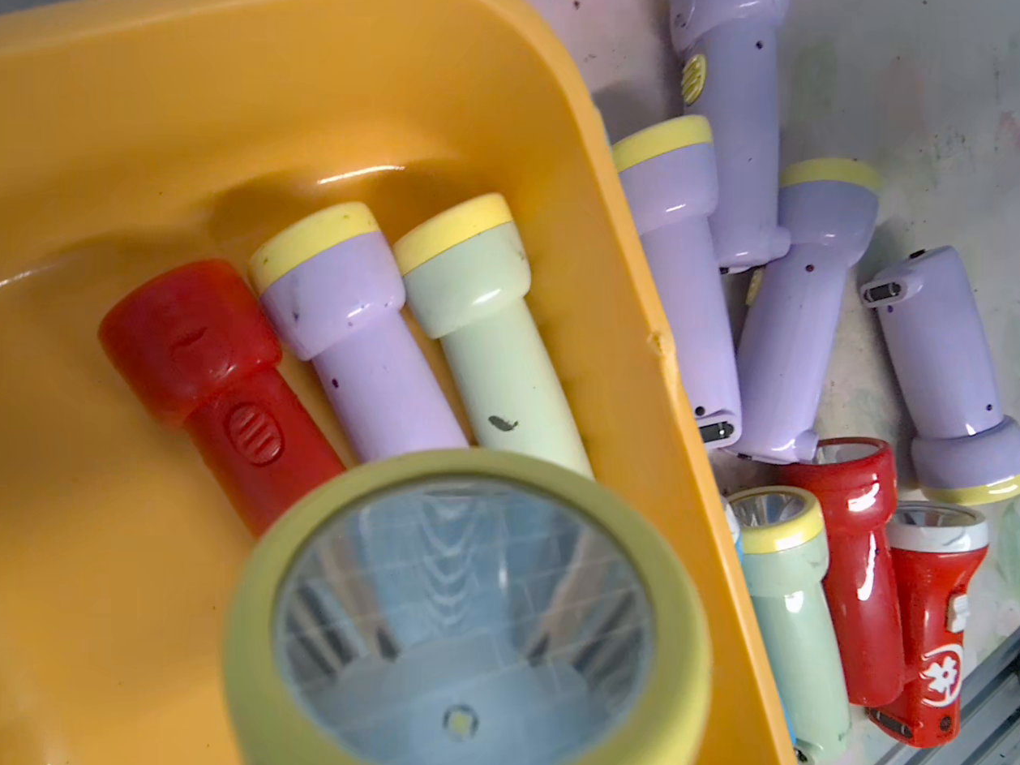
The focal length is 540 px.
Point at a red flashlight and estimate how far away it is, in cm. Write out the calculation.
Location: (190, 341)
Edge pixels: (176, 427), (280, 349)
Apparent span = sqrt((280 - 176)**2 + (427 - 349)**2) = 130 px
Physical span ~ 3.8 cm
Distance from the camera = focal length * physical span / apparent span = 540 * 3.8 / 130 = 15.8 cm
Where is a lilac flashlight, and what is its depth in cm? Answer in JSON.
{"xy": [828, 204], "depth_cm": 23.1}
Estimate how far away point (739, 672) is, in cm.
19.2
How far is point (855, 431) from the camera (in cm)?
29.7
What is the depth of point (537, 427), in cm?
19.5
